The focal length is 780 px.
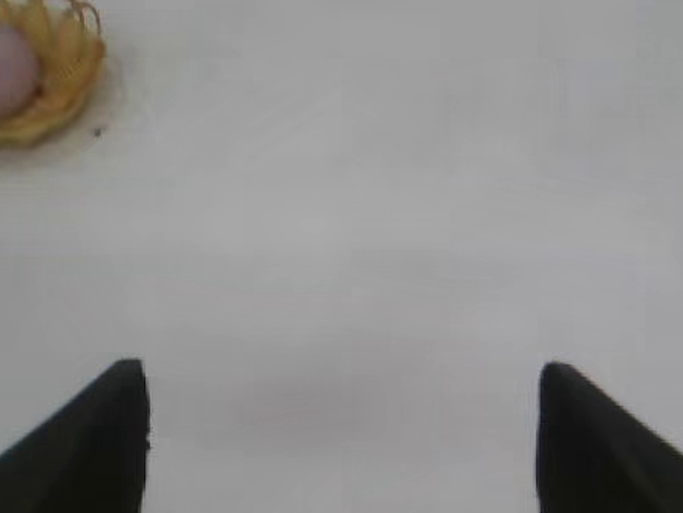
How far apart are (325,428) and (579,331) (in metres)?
0.125

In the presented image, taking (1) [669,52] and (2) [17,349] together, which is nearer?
(2) [17,349]

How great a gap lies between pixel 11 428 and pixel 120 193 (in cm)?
13.4

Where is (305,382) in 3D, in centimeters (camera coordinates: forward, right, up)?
(36.1, -1.6, -5.7)

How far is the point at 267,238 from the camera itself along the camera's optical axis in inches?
16.00

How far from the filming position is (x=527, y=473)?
1.088 ft

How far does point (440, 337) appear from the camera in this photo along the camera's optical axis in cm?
36.9

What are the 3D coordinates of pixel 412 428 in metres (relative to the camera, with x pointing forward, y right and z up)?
(0.346, 0.031, -0.074)

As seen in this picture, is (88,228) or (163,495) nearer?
(163,495)

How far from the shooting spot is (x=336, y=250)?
0.400 meters

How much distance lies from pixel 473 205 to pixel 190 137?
166mm

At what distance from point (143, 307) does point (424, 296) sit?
0.453 feet

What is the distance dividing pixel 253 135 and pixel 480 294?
0.528 ft

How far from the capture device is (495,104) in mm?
450

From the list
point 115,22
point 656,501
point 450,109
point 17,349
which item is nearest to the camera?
point 656,501

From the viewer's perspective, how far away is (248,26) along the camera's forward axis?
0.499 metres

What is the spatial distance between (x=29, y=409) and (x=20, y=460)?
293 mm

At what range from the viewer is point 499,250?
15.51 inches

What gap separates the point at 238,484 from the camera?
33.7 centimetres

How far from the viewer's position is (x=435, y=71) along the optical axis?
468 mm

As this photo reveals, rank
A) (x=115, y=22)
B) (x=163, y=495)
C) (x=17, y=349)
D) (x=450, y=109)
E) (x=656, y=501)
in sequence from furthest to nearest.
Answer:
(x=115, y=22) > (x=450, y=109) > (x=17, y=349) > (x=163, y=495) > (x=656, y=501)

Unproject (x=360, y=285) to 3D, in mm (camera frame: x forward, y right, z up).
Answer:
(387, 9, -14)

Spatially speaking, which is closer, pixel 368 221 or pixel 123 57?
pixel 368 221
